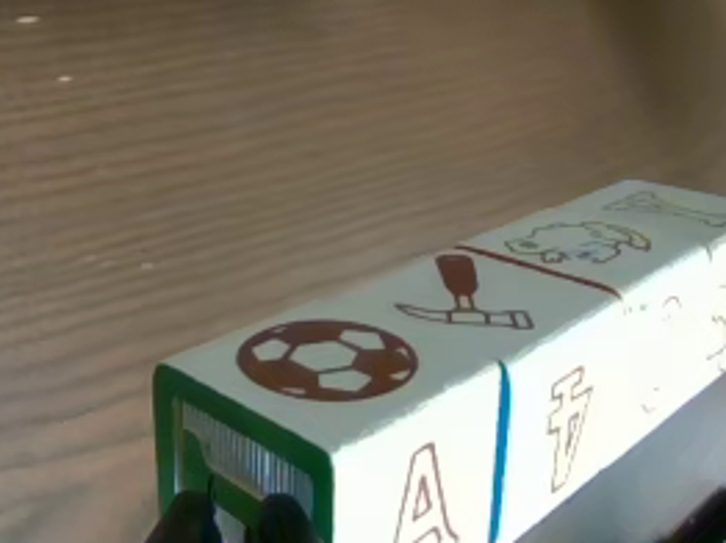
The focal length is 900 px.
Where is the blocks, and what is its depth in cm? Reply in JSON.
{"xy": [536, 386], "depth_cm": 11.1}
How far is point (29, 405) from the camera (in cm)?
23.9
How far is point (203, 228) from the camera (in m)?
0.270
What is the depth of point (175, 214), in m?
0.263
